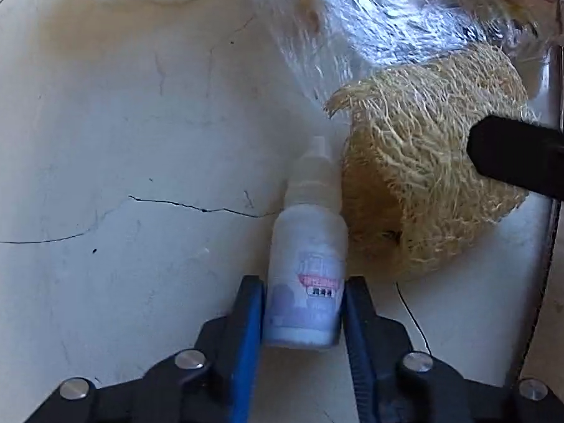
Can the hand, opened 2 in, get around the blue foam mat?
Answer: not in view
Give the pixel coordinates of a small white bottle.
Answer: (x=307, y=276)
